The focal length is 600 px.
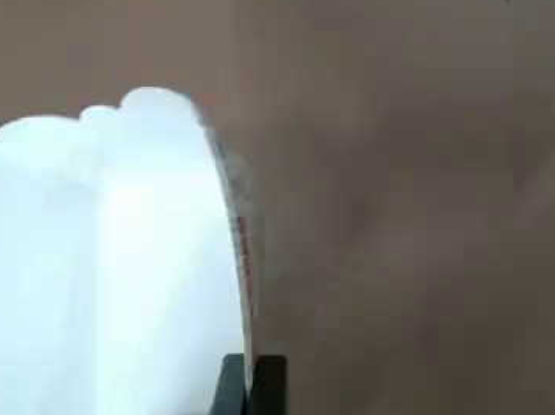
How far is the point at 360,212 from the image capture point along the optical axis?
283 mm

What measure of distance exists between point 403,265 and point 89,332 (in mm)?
149

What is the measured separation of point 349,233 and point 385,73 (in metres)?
0.078

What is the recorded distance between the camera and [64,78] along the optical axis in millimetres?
318

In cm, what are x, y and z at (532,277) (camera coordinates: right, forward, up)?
(11.3, 26.5, -3.1)

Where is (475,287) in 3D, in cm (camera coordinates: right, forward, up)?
(9.1, 27.5, -3.6)

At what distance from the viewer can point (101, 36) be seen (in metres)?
0.302

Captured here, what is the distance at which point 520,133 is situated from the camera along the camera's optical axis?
0.815 feet

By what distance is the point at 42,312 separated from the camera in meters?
0.197

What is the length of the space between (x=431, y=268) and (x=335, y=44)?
4.43 inches

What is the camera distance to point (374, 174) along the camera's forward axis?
0.276 m

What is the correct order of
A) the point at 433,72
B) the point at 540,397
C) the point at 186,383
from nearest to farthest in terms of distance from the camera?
the point at 186,383
the point at 433,72
the point at 540,397

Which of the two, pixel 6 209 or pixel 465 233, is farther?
pixel 465 233

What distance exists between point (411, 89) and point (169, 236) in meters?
0.128

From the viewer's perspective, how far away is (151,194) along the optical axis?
0.197 m

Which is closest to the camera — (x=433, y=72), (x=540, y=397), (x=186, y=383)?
(x=186, y=383)

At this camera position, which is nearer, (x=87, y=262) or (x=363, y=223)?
(x=87, y=262)

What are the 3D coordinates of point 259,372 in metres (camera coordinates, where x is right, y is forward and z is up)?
(-0.004, 0.141, -0.038)

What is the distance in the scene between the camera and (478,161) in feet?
0.846

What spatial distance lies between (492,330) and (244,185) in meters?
0.158

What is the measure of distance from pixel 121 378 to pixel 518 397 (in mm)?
189

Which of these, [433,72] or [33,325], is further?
[433,72]

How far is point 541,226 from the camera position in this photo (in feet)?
0.844
